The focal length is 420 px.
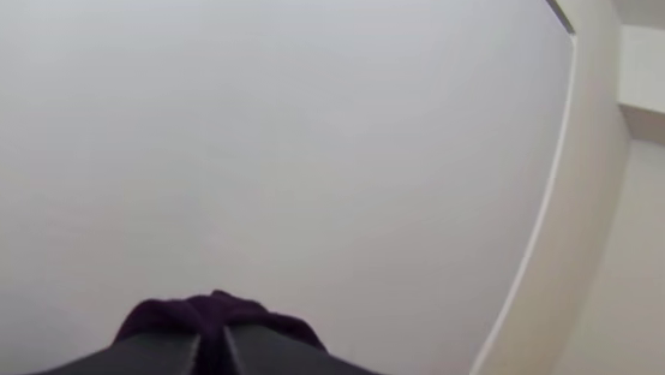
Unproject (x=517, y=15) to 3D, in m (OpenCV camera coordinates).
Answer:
(0.505, -0.430, 0.927)

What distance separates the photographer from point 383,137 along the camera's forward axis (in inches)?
29.18

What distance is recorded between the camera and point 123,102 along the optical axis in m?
0.485

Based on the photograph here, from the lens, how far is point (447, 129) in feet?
2.733

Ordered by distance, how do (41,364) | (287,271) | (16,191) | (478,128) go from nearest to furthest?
(16,191), (41,364), (287,271), (478,128)

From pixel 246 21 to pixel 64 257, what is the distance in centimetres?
42.9

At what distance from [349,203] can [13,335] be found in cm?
59.7

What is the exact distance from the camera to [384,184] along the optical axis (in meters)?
0.767

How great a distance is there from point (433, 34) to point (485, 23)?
0.191 meters

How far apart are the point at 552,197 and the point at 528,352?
46.3 centimetres

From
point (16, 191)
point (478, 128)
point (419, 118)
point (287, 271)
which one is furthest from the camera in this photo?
point (478, 128)

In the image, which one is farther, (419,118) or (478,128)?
(478,128)

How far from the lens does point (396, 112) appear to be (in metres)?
0.746

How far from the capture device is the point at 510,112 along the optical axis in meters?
0.965

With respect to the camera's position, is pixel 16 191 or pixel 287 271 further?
pixel 287 271

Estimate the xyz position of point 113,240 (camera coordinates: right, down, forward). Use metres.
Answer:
(-0.303, 0.074, 0.516)

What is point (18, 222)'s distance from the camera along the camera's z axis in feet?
1.416

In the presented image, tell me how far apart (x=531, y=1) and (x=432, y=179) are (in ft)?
2.012

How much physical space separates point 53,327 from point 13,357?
9.1 cm

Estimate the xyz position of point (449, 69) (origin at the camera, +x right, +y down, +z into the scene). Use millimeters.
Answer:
(249, -236, 802)

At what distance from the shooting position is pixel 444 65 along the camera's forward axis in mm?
792

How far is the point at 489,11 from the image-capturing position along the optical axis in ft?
2.787
